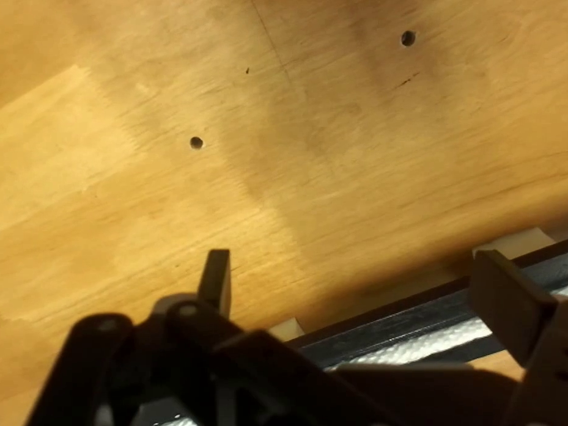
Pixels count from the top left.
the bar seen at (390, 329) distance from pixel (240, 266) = 128 millimetres.
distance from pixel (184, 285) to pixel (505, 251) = 257 millimetres.
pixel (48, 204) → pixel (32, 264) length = 63 millimetres.
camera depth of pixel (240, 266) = 372 millimetres.
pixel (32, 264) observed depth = 372 millimetres.
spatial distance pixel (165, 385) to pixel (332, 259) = 265 millimetres.
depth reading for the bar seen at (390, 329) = 335 millimetres.
